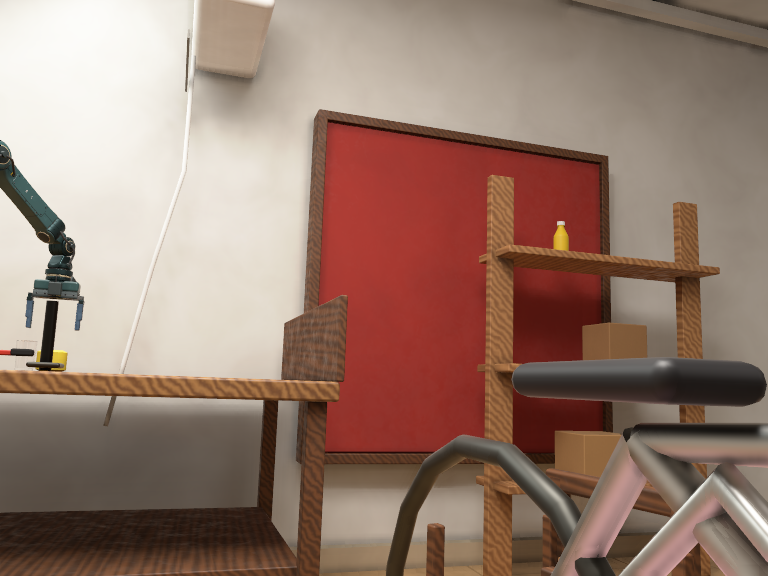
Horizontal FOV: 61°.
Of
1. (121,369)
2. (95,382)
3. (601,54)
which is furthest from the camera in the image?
(601,54)

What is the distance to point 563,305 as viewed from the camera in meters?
2.91

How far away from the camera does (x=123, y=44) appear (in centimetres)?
255.6

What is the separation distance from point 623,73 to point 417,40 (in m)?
1.11

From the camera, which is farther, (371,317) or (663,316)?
(663,316)

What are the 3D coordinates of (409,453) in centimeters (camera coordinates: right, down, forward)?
(10.2, 66.0, 259.7)

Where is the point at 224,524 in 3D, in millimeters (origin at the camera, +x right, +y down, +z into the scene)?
(-496, 736, 2027)

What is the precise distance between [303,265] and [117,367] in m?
0.80

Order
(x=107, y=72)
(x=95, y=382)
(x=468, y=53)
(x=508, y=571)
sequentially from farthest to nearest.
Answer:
(x=468, y=53) → (x=107, y=72) → (x=508, y=571) → (x=95, y=382)

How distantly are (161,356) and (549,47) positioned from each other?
2297 mm

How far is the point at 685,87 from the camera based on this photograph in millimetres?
3409

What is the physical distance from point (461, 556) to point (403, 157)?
166.7cm

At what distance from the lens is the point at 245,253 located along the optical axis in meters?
2.60

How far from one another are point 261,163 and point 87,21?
0.84 m

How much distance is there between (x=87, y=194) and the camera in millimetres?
2443

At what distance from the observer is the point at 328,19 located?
2837mm

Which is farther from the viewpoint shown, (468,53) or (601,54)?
(601,54)

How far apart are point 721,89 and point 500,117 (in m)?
1.36

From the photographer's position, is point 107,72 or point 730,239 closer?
point 107,72

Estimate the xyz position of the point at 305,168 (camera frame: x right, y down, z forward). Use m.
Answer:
(-0.327, -0.498, 2.717)

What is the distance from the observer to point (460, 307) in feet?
9.03

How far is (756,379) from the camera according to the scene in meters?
0.42

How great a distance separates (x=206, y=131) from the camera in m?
2.61
